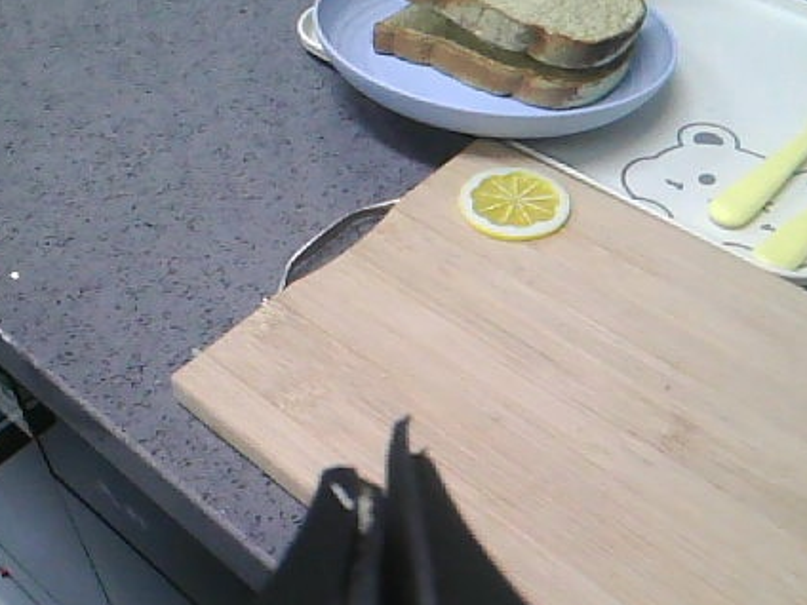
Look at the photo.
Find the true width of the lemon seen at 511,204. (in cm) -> 5.8
